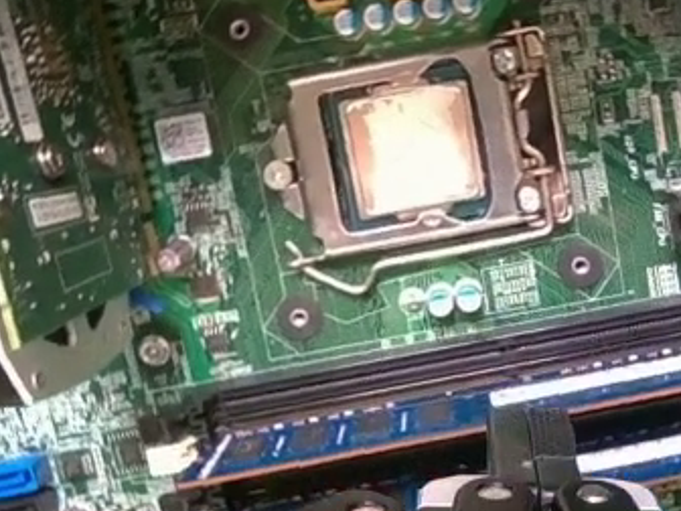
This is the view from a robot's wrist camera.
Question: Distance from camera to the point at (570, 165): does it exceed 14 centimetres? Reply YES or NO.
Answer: YES.

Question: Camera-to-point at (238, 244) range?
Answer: 21.4 centimetres.

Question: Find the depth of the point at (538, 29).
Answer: 19.1 centimetres.

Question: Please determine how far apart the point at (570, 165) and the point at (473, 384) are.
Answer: 6.2 centimetres.

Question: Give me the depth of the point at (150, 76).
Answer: 20.9 centimetres.

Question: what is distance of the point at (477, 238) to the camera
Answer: 20.4 centimetres.

